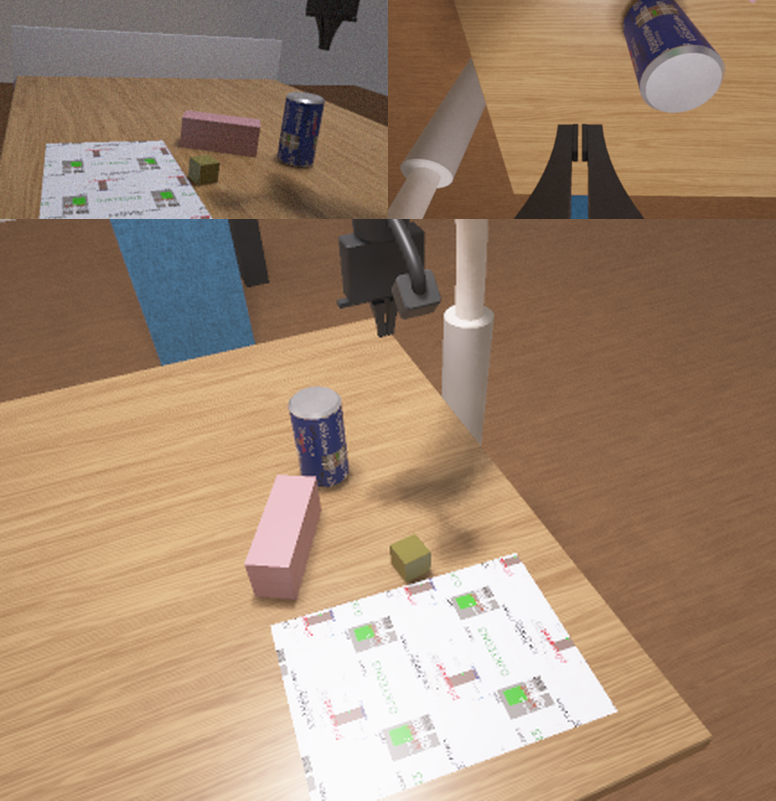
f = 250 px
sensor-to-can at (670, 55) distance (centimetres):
19
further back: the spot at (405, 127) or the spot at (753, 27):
spot at (405, 127)
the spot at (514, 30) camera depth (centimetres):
30
